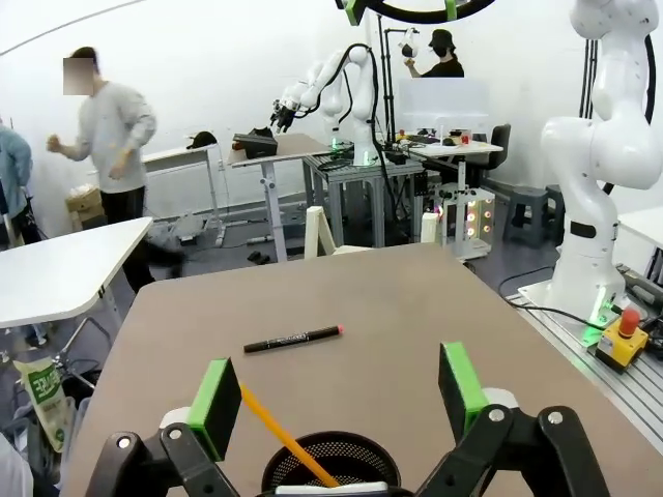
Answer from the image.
Tell me how far into the scene the surface at 388,252 sits, measured from the camera. In centimetres, please. 73.8
How far away does the surface at 37,370 sit from the point where this was shot? In centimetres, please. 120.4
I want the depth gap: how far behind the surface at 310,228 is the surface at 80,406? In centimetres, please. 21.2
Which has more distance from the camera: the surface at 293,403 or the surface at 373,346? surface at 373,346
